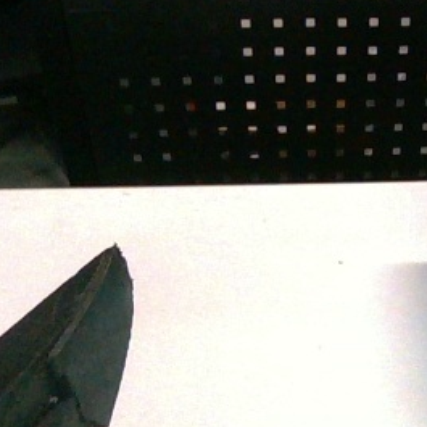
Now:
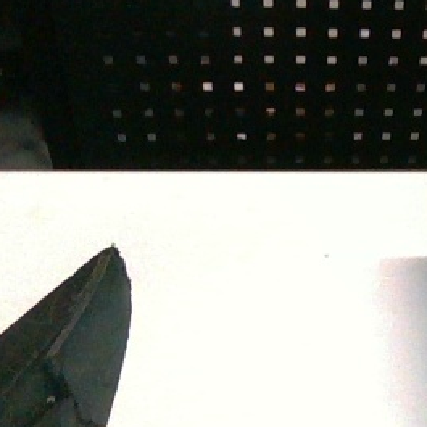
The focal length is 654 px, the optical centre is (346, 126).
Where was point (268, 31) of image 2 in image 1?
[278, 50]
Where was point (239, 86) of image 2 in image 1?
[251, 105]
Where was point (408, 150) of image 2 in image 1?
[418, 164]
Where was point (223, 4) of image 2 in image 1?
[234, 25]
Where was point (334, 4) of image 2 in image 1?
[342, 22]
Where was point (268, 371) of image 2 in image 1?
[287, 373]
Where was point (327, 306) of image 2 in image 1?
[343, 311]
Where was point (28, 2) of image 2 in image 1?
[46, 28]
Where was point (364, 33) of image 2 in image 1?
[372, 50]
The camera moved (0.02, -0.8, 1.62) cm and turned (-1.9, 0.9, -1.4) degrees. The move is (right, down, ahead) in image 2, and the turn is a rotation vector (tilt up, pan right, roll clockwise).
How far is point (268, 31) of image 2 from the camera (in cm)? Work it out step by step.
Match in image 1: (278, 50)
Lens distortion: small
With the camera's turn undone = (278, 50) rotated by (1.9, -0.9, 1.4) degrees = (269, 26)
Shift in y = 26 − 31 = -5 px, too small to triangulate
Estimated depth ≈ 75.6 cm
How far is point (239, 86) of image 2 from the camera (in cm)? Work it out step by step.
Match in image 1: (251, 105)
Lens distortion: small
With the camera's turn undone = (251, 105) rotated by (1.9, -0.9, 1.4) degrees = (241, 81)
Shift in y = 81 − 86 = -5 px, too small to triangulate
Estimated depth ≈ 78.9 cm
